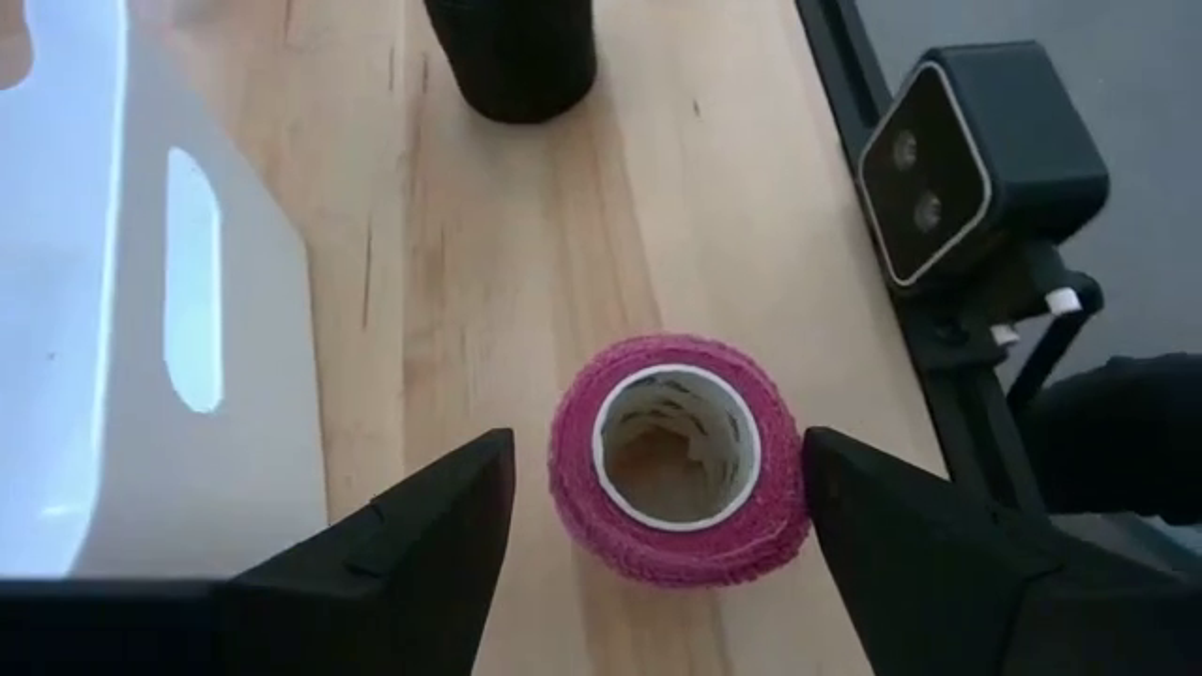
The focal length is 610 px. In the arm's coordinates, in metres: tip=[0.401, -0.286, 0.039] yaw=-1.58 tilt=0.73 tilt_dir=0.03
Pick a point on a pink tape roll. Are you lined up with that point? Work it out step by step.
Pink tape roll: pixel (678, 457)
Where the gripper would land, going straight down: (653, 490)
Offset right in the image ≈ 0.007 m
Offset up in the image ≈ 0.008 m
Image right, in the arm's axes = (cos(yaw), sin(yaw)) = (cos(-1.58), sin(-1.58)) = (-0.009, -1.000)
Image up, in the arm's axes = (-sin(yaw), cos(yaw)) = (1.000, -0.009)
Move = offset right × image right + offset up × image up = 0.007 × (-0.009, -1.000) + 0.008 × (1.000, -0.009) = (0.008, -0.007) m
Goal = tip + move = (0.401, -0.286) + (0.008, -0.007) = (0.409, -0.293) m
Length of the move = √(0.008² + (-0.007)²) = 0.011 m
Lined up (within 0.02 m)? 0.011 < 0.02, so yes
